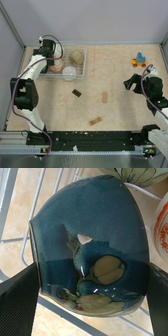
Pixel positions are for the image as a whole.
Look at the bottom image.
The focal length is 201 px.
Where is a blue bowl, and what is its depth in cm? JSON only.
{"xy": [92, 246], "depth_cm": 12.1}
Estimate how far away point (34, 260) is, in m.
0.14
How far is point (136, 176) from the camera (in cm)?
17.2
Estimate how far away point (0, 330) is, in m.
0.08
